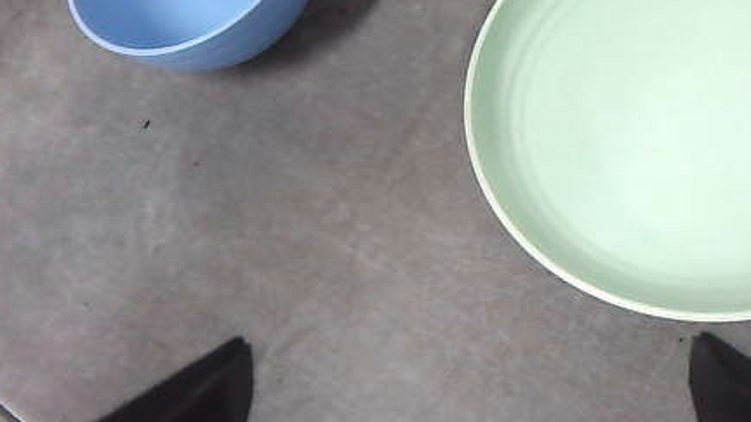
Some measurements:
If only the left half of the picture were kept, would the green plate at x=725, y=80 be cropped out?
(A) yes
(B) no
(A) yes
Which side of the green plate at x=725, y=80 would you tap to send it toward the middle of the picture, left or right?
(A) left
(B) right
(B) right
